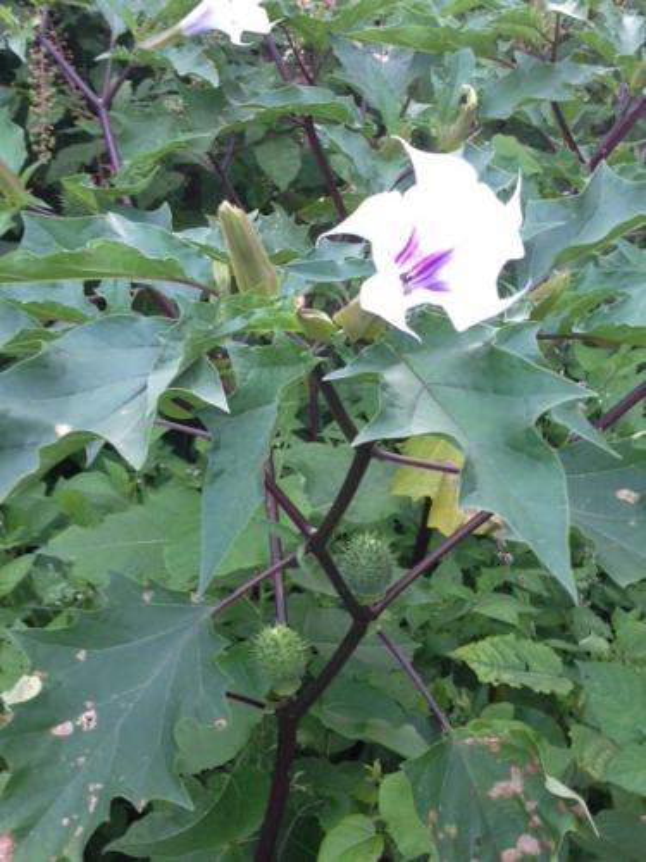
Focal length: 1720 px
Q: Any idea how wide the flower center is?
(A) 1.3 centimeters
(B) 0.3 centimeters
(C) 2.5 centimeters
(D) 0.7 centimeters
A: (C)
